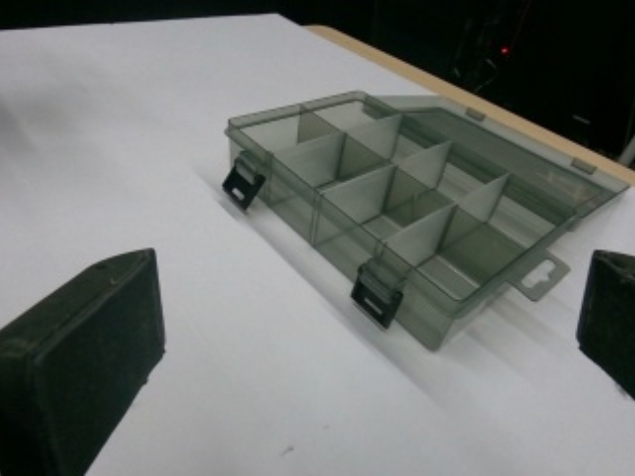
measured depth of the surface at 324,213	24.0 centimetres
deeper of the surface at 600,411 and the surface at 18,207	the surface at 18,207
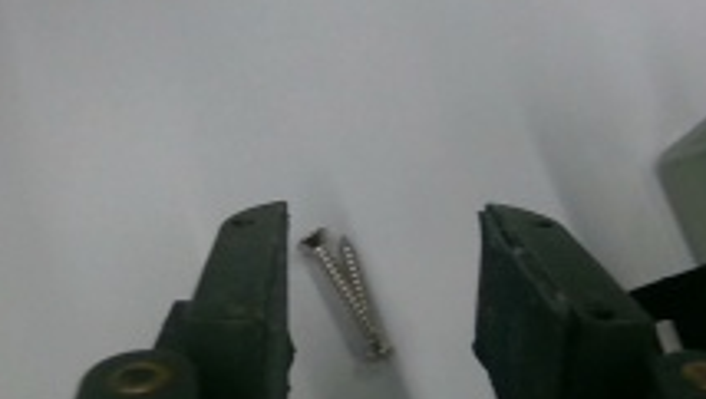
measured depth of the surface at 654,361	7.0 centimetres
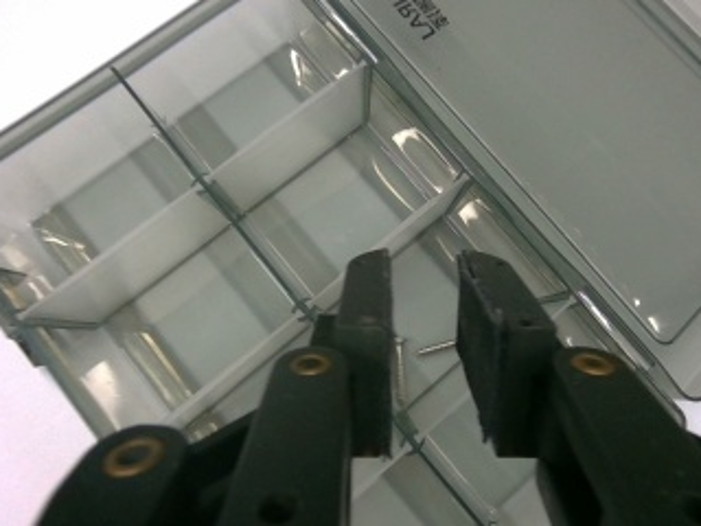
measured depth of the surface at 217,360	17.5 centimetres
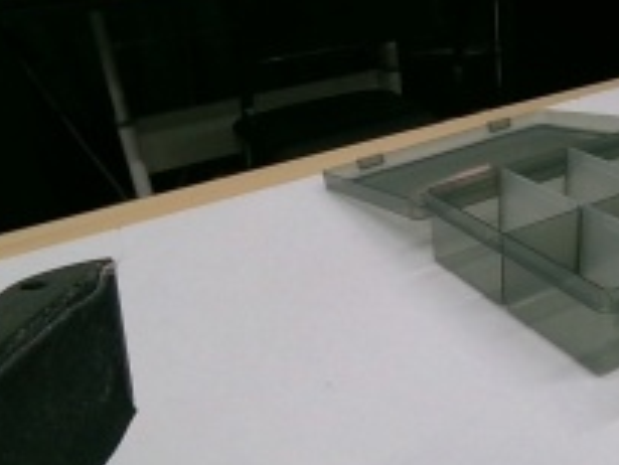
measured depth of the surface at 28,267	42.2 centimetres
